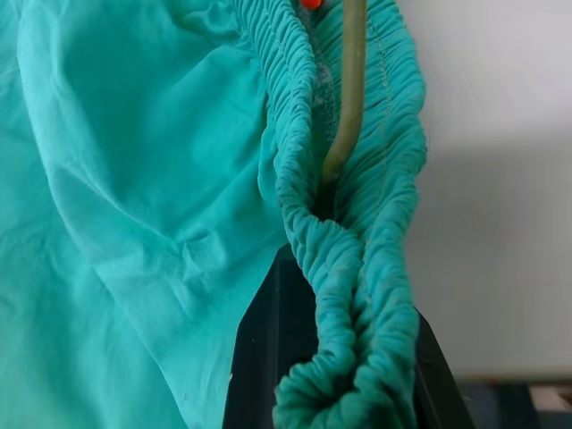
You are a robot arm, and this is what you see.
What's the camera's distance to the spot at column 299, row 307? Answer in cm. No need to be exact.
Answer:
6
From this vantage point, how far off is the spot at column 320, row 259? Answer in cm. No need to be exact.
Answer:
6
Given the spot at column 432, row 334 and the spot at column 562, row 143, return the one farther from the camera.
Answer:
spot at column 562, row 143
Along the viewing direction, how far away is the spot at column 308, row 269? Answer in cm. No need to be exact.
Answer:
6
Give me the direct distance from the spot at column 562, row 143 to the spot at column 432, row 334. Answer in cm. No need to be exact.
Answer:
12
